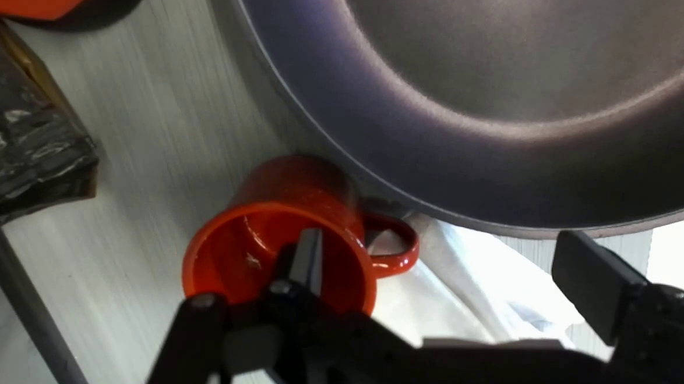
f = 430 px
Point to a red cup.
(x=272, y=220)
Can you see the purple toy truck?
nope
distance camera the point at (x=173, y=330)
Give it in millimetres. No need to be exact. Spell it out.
one hundred one millimetres
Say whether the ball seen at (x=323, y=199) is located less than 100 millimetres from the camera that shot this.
not visible
